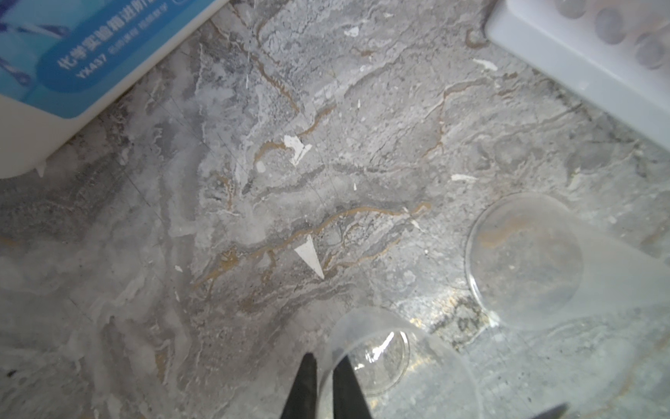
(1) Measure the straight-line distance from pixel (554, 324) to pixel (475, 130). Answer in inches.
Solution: 3.9 in.
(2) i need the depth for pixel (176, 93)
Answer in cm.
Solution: 12.1 cm.
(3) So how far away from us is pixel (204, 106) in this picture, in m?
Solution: 0.122 m.
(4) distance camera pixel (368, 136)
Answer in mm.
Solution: 128 mm.
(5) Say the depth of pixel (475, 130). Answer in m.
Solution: 0.133 m.
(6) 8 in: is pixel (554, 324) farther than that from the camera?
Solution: No.
